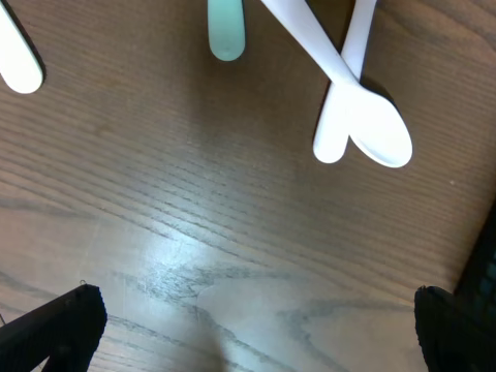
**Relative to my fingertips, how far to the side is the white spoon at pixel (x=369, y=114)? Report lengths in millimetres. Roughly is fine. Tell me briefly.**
Just about 74 millimeters right.

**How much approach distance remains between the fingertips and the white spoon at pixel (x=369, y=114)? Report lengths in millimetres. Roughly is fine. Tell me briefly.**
Roughly 142 millimeters.

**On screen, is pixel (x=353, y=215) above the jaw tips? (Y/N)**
Y.

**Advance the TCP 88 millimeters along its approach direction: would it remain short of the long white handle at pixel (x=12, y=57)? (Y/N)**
Y.

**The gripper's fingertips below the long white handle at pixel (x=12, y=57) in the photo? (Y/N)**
Y.

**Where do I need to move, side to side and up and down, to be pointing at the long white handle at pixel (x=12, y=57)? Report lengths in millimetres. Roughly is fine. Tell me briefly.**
The offset is 146 millimeters left and 54 millimeters up.

